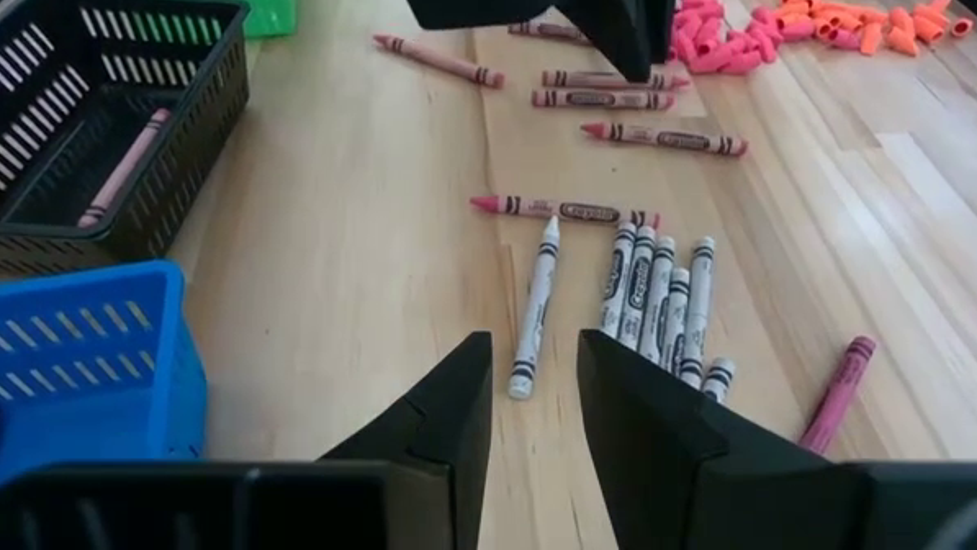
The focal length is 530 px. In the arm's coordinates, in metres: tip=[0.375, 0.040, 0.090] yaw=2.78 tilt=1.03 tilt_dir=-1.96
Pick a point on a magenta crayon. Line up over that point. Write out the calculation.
Magenta crayon: at (823, 428)
Going straight down, the gripper lands at: (508, 487)
Gap right in the image: about 0.119 m
Gap up in the image: about 0.022 m
Image right, in the arm's axes = (cos(yaw), sin(yaw)) = (cos(2.78), sin(2.78)) = (-0.935, 0.354)
Image up, in the arm's axes = (-sin(yaw), cos(yaw)) = (-0.354, -0.935)
Move = gap right * image right + gap up * image up = 0.119 * (-0.935, 0.354) + 0.022 * (-0.354, -0.935) = (-0.119, 0.022) m
New position = tip + move = (0.375, 0.040) + (-0.119, 0.022) = (0.256, 0.062) m
Distance to move = sqrt((-0.119)^2 + 0.022^2) = 0.121 m
Lined up before moving (within 0.02 m)? 0.121 >= 0.02, so no
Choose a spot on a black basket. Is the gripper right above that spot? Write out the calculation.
Black basket: at (89, 58)
Going straight down, the gripper lands at: (508, 487)
Gap right in the image: about -0.227 m
Gap up in the image: about 0.209 m
Image right, in the arm's axes = (cos(yaw), sin(yaw)) = (cos(2.78), sin(2.78)) = (-0.935, 0.354)
Image up, in the arm's axes = (-sin(yaw), cos(yaw)) = (-0.354, -0.935)
Move = gap right * image right + gap up * image up = -0.227 * (-0.935, 0.354) + 0.209 * (-0.354, -0.935) = (0.138, -0.276) m
New position = tip + move = (0.375, 0.040) + (0.138, -0.276) = (0.513, -0.236) m
Distance to move = sqrt(0.138^2 + (-0.276)^2) = 0.309 m
Lined up (within 0.02 m)? 0.309 >= 0.02, so no
